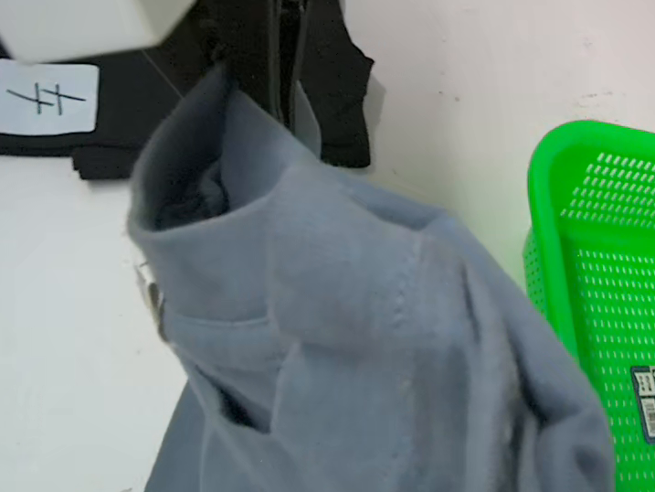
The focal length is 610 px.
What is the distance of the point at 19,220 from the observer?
42.6 cm

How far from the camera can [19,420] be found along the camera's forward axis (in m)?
0.383

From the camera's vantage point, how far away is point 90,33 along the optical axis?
149 millimetres

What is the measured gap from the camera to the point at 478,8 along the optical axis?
58.1cm

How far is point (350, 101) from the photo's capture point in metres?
0.468

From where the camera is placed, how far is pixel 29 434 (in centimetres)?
38.0

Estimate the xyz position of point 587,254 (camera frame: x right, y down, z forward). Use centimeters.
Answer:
(21.0, 0.8, 47.4)

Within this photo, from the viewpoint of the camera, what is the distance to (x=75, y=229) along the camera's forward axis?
1.403 ft

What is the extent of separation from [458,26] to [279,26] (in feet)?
1.265

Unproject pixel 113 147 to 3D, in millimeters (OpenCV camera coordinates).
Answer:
(-120, -58, 442)

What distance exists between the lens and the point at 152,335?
407 millimetres

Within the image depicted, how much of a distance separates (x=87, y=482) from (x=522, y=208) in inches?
12.50

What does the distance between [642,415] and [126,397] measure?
0.329 m

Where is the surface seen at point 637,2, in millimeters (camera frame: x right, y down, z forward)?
(357, -271, 646)

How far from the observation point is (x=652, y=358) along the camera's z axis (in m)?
0.442
